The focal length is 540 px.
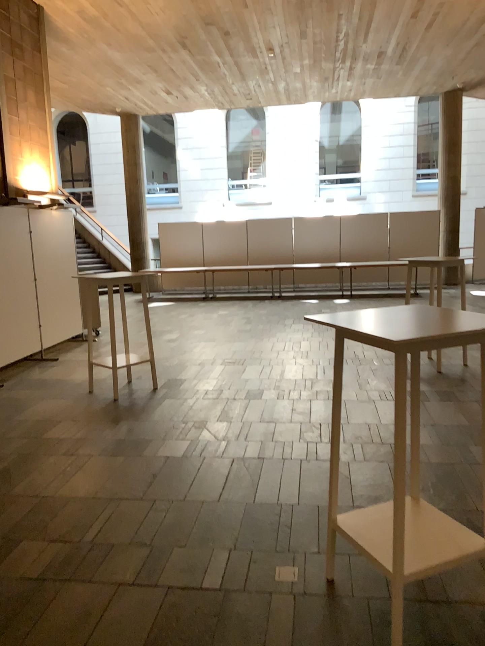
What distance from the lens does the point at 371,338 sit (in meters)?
2.00

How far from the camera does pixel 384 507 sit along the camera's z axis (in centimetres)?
250

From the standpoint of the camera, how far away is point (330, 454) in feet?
7.33

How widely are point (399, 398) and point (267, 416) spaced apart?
2.69 meters

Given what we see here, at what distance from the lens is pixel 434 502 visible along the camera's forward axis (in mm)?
3014

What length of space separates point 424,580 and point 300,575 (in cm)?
53

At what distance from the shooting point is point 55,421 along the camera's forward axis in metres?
4.52

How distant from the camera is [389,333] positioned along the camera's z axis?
6.48ft

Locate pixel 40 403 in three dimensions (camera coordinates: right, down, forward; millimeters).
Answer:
(-1858, 813, 4992)

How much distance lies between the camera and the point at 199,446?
3920 mm

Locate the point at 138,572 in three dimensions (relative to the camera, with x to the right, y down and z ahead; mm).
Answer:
(-470, 1179, 2475)

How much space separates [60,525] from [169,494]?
629 millimetres

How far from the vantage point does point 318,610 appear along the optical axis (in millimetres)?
2191

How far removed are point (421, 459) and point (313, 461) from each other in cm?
70

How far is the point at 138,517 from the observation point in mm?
2963

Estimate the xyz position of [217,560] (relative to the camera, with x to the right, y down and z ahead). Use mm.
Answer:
(-114, 1154, 2549)

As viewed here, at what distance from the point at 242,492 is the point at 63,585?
45.4 inches

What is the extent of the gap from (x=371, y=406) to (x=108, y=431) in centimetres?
219
